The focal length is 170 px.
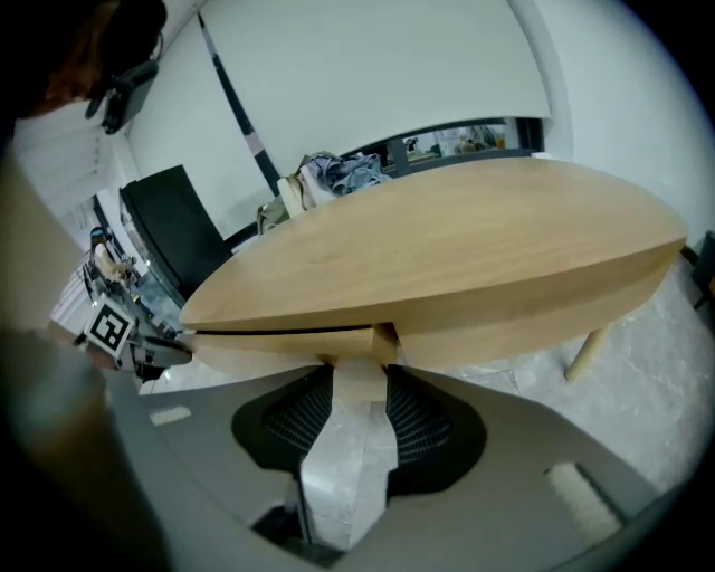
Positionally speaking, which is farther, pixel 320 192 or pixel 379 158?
pixel 379 158

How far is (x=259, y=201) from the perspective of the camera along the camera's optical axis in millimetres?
1036

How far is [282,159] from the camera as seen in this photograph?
2.953ft

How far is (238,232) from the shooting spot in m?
1.31

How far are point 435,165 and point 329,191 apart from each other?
0.64 m

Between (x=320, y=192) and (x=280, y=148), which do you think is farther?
(x=280, y=148)

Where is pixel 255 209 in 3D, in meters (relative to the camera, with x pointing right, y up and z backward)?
(-0.794, 0.545, -1.080)

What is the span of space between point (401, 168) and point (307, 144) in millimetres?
577

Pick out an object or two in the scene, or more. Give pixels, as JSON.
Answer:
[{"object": "pale oval wooden coffee table", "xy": [447, 246]}]

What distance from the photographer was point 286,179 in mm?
755

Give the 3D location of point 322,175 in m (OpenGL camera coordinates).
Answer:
(-0.169, 0.465, -0.654)

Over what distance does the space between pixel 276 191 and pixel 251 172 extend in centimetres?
21.9

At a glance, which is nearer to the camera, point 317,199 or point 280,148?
point 317,199

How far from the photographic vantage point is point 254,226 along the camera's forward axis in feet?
4.11

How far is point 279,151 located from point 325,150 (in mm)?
327

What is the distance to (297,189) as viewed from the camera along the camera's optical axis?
0.79 metres

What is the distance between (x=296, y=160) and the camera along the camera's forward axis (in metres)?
0.90

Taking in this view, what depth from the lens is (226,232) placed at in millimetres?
1251
